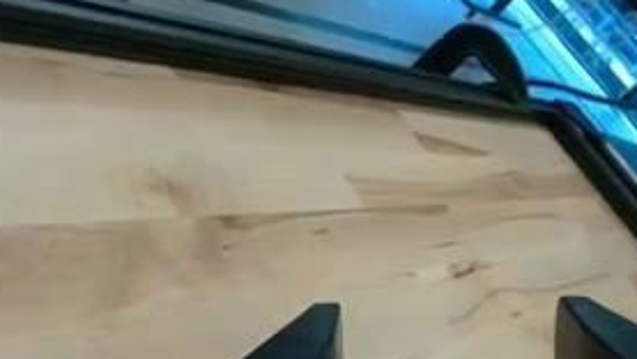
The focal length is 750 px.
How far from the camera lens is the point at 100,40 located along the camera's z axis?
0.361 meters

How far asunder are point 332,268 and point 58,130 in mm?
139

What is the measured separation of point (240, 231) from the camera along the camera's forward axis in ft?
1.112

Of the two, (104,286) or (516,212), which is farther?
(516,212)

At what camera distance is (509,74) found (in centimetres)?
70.3

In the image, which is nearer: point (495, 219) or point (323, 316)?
point (323, 316)

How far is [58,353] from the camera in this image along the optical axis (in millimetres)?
241

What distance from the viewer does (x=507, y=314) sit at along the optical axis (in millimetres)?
445

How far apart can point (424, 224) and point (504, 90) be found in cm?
29.5

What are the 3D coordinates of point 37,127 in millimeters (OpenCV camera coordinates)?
(-110, -20, 304)

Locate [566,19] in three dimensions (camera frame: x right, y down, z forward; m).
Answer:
(1.326, -0.852, 3.904)

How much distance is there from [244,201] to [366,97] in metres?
0.201

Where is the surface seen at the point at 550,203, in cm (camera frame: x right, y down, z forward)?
(20.2, 2.1, 63.2)

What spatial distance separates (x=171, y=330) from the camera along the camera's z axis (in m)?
0.275

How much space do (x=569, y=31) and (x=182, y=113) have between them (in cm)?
386.6

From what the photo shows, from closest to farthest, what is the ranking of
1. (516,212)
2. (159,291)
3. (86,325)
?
(86,325), (159,291), (516,212)

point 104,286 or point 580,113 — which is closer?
point 104,286

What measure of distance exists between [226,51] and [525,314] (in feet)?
0.794

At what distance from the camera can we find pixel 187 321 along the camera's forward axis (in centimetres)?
28.3

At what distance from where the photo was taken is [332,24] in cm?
294.4

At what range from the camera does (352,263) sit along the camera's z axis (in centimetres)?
37.8

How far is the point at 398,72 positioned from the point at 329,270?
25.9 centimetres

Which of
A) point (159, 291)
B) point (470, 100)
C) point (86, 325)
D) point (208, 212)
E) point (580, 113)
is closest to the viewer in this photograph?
point (86, 325)
